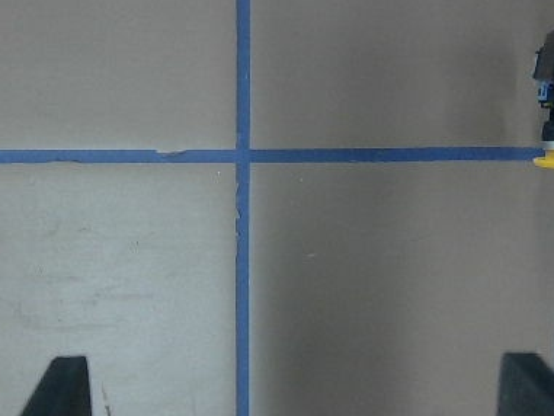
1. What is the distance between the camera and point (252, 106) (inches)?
19.2 in.
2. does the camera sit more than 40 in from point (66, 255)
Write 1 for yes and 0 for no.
0
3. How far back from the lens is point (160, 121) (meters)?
0.486 m.
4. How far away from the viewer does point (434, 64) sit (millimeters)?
489 mm.
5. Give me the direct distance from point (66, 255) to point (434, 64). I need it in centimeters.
29.9 cm.
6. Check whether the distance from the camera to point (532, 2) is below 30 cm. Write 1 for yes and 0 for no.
0
